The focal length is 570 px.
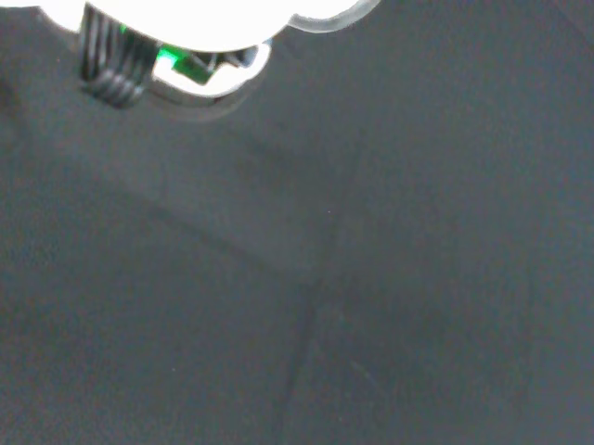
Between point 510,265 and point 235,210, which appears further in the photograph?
point 510,265

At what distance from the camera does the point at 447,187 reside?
46.8 cm

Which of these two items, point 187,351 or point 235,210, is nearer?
point 187,351

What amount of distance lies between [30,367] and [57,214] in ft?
0.249

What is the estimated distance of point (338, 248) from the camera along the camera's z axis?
39.2cm

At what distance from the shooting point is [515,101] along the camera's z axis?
54.6 cm

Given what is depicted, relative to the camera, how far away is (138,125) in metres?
0.325

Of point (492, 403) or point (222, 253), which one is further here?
point (492, 403)

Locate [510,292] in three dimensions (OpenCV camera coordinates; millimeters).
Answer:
(182, 60, 491)

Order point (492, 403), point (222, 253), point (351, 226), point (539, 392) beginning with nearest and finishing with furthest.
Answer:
1. point (222, 253)
2. point (351, 226)
3. point (492, 403)
4. point (539, 392)

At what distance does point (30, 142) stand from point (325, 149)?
0.626 ft

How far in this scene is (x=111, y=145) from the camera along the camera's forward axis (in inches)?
12.38

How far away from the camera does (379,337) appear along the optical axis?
1.307ft

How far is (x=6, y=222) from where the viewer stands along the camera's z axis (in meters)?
0.278

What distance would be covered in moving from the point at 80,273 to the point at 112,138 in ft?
0.251

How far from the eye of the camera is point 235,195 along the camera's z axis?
353mm

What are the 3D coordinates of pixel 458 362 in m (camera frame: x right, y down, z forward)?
(0.122, 0.108, 0.439)

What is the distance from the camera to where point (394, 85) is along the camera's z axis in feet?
1.489

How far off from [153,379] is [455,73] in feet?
1.189

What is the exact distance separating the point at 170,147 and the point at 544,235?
36.9 centimetres

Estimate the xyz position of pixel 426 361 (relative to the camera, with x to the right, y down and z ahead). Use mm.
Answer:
(94, 102, 420)

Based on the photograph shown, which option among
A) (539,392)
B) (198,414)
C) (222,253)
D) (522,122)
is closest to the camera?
(198,414)

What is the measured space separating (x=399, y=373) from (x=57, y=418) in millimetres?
228
